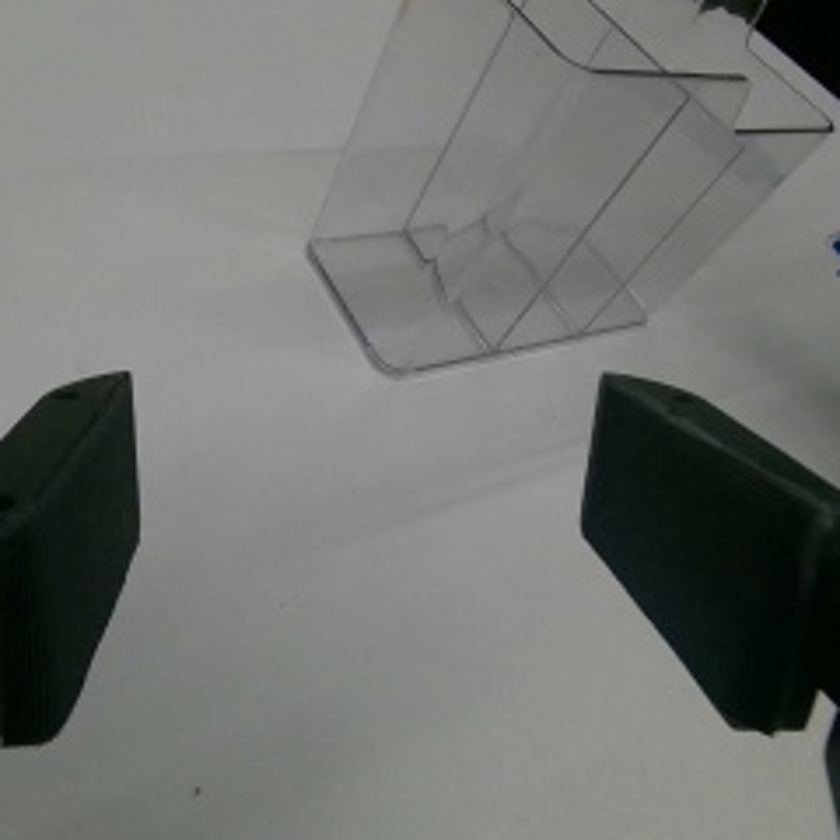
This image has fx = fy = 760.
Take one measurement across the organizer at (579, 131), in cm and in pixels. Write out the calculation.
True size ≈ 13.6 cm
Edge pixels: (330, 187), (775, 187)
Size in the image = 775 − 330 = 445 px
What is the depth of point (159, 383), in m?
0.20
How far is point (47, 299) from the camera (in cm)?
20.8
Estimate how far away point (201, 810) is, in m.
0.15
